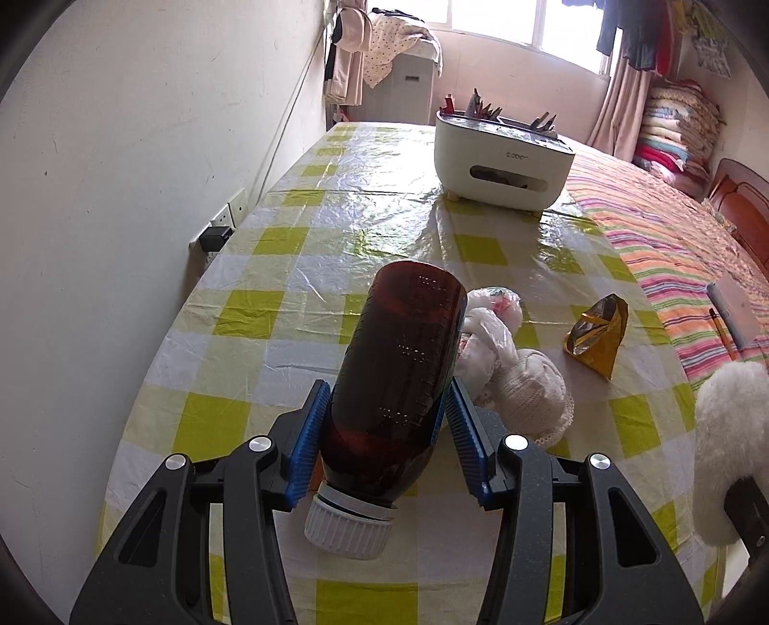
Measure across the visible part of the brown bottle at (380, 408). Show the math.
Real size ~ 3.9 cm
Endpoints: (332, 393), (439, 426)
Size in the image = sqrt((439 - 332)**2 + (426 - 393)**2) = 112 px
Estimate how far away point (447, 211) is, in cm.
37.8
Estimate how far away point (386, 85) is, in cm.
146.4
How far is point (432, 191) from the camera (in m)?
0.42
